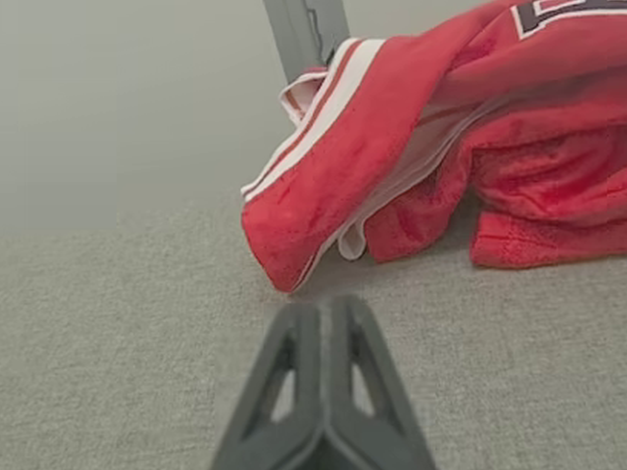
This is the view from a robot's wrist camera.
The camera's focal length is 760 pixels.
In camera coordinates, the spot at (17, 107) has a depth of 741 millimetres.
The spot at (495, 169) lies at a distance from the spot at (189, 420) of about 142 millimetres.
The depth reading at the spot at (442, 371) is 250 millimetres.
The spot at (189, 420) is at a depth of 262 millimetres.
